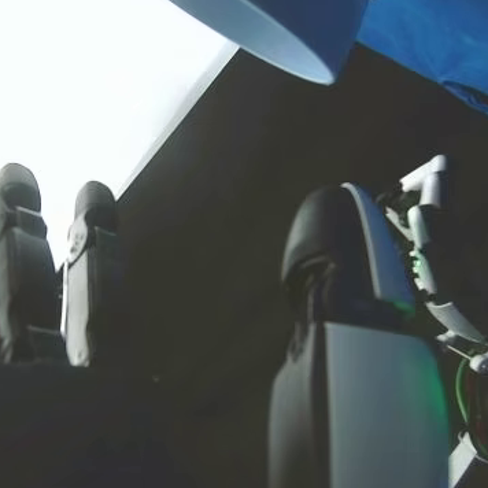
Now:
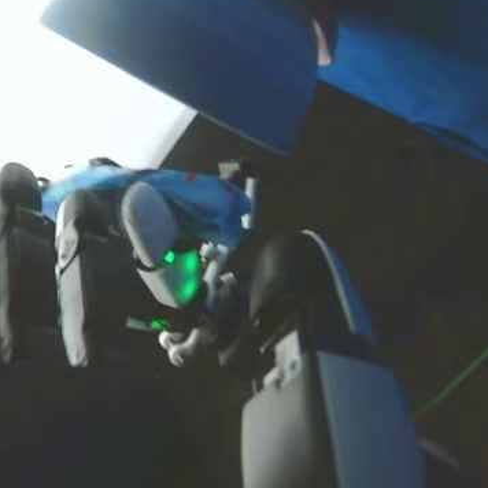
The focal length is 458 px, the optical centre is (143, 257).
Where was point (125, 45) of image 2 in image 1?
out of view
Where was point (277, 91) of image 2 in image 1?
[334, 0]
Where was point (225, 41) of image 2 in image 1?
out of view
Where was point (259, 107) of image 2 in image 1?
[316, 14]
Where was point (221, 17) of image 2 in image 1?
out of view
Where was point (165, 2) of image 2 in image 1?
out of view
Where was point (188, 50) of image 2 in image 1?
out of view
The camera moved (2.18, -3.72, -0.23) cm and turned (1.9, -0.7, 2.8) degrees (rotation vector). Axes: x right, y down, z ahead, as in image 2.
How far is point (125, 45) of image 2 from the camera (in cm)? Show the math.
Match in image 1: out of view, so can't triangulate
Estimated depth ~ 18.9 cm
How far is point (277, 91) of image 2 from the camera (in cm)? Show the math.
Match in image 1: (334, 0)
Lens distortion: too large to triangulate
Estimated depth ~ 20.8 cm
